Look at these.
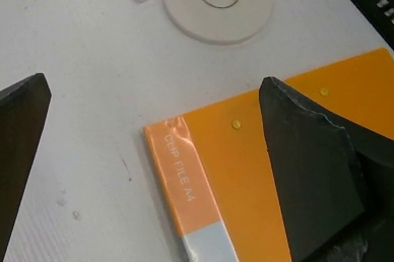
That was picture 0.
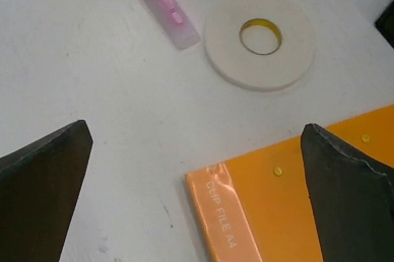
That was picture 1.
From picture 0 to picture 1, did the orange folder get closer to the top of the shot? No.
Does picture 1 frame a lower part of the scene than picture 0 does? No.
